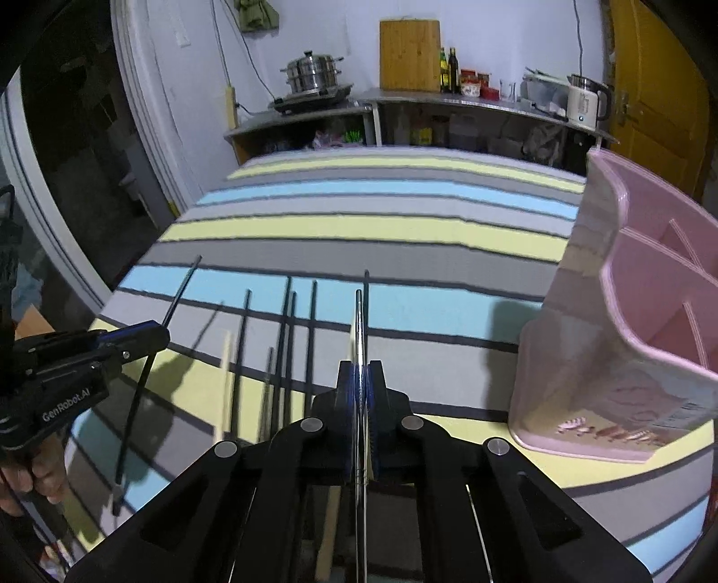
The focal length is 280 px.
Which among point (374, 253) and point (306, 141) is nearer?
point (374, 253)

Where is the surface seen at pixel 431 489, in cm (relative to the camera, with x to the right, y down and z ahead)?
(1.8, 4.5, 5.3)

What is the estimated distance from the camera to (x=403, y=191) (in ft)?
1.090

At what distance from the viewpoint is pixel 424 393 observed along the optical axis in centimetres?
16.1

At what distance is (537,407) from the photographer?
0.368ft

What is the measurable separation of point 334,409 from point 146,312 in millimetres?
281

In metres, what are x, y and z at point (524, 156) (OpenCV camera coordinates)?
(0.854, -0.736, 1.071)

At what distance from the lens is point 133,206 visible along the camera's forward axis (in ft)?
7.414

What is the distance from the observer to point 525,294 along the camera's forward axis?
199 mm

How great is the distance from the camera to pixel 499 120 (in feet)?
3.463

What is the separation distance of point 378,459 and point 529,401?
4.14 inches

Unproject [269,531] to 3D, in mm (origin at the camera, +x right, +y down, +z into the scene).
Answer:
(-18, 48, 40)

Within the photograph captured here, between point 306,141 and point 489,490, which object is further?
point 306,141

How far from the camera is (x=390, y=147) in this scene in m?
0.458

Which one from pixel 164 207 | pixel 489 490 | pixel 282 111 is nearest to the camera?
pixel 489 490

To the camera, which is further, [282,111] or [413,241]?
[282,111]

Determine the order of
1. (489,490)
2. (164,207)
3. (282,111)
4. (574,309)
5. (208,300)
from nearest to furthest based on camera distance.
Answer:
(489,490), (574,309), (208,300), (282,111), (164,207)

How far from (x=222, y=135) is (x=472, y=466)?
145.4 cm

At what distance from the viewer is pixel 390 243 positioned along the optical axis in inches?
10.25

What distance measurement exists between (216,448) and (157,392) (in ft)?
0.583

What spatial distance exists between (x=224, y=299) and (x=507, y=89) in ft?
4.975

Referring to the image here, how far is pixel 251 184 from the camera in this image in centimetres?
42.9

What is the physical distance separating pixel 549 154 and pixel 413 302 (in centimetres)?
146.9
